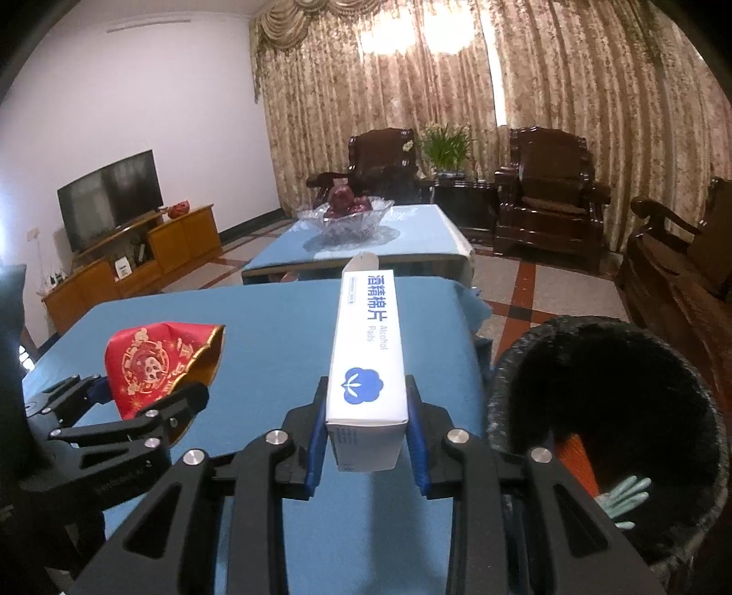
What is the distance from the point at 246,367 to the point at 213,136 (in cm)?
366.3

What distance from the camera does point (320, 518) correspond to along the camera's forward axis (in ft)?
0.589

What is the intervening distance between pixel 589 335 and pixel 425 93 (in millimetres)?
2829

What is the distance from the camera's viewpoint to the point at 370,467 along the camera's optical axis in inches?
4.78

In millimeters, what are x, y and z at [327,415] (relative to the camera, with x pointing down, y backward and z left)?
(38, -99, 14)

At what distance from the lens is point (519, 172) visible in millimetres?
1924

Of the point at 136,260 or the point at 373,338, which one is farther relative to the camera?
the point at 136,260

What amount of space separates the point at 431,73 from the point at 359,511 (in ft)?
10.123

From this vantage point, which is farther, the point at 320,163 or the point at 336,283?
the point at 320,163

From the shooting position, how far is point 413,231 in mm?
772

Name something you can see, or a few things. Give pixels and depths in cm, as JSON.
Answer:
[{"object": "trash bin", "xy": [517, 366], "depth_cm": 25.3}]

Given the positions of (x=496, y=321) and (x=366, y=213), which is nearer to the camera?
(x=366, y=213)

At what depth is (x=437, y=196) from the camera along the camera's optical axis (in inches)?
82.60

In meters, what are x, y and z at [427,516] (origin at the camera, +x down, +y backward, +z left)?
(0.159, -0.172, -0.047)

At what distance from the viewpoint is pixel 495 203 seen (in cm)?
182.2

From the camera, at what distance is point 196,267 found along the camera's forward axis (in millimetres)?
2593

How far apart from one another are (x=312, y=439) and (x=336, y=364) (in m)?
0.040

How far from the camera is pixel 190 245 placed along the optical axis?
248.6 centimetres
